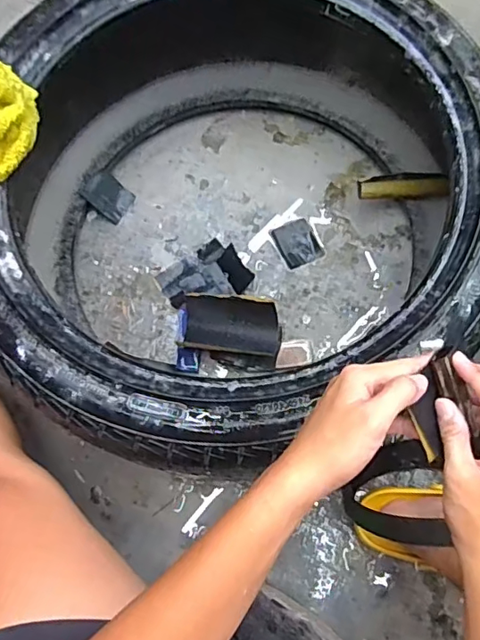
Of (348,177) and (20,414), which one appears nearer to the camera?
(20,414)

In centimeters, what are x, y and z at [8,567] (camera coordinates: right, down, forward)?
(-20.4, 21.9, 48.1)

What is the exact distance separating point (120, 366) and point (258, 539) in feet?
0.901

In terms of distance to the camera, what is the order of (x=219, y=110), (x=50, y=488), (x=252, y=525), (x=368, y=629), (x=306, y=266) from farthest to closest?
1. (x=219, y=110)
2. (x=306, y=266)
3. (x=368, y=629)
4. (x=50, y=488)
5. (x=252, y=525)

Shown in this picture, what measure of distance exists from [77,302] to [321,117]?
1.589ft

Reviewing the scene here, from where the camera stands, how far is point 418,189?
804mm

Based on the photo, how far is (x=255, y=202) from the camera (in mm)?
893

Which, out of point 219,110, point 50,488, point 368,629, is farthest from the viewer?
point 219,110

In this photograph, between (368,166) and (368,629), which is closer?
(368,629)

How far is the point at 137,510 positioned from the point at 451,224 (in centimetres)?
54.3

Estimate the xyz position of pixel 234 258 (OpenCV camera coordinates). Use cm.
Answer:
(-0.7, -9.0, 82.9)

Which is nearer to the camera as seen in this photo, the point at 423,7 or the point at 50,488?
the point at 50,488

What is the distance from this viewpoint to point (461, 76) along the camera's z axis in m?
0.636

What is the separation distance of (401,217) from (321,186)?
137 millimetres

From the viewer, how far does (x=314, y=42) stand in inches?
34.78

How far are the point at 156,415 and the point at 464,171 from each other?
1.403ft

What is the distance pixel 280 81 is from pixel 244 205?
21.2cm

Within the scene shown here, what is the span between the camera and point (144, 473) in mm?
759

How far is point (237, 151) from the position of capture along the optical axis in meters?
0.933

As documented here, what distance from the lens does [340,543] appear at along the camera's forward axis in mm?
707

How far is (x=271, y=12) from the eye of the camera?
873 millimetres

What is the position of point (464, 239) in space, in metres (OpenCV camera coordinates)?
(0.240, -0.086, 0.572)

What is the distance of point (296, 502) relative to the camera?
0.342 m
